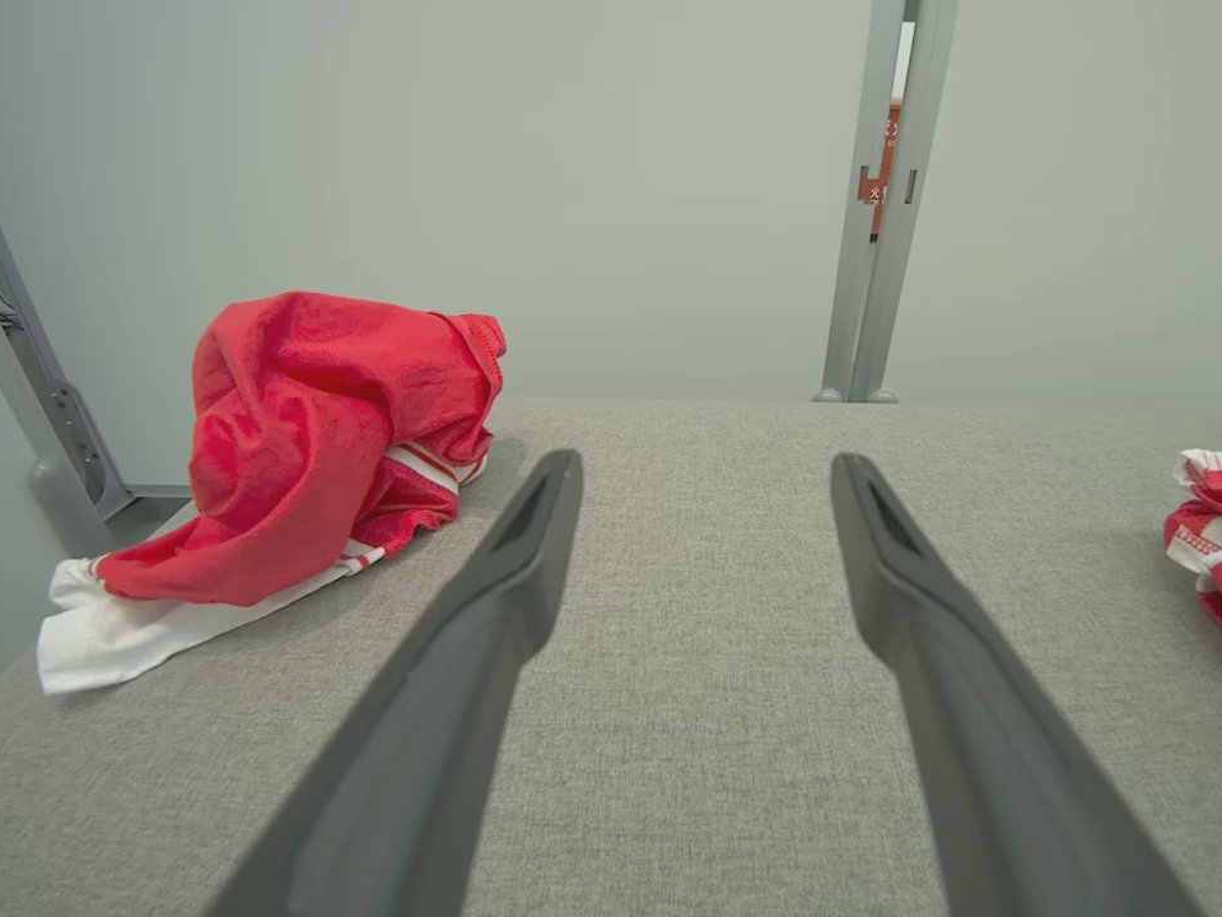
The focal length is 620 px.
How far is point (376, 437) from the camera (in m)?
0.282
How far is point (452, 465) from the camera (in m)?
0.321
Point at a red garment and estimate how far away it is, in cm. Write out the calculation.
Position in the image: (337, 377)
Opposite edges: (284, 587), (323, 294)
Apparent size = √((323 - 284)² + (587 - 294)²) = 296 px
Actual size ≈ 13.2 cm
Distance from the camera = focal length · actual size / apparent size = 620 · 13.2 / 296 = 27.6 cm
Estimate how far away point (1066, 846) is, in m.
0.050
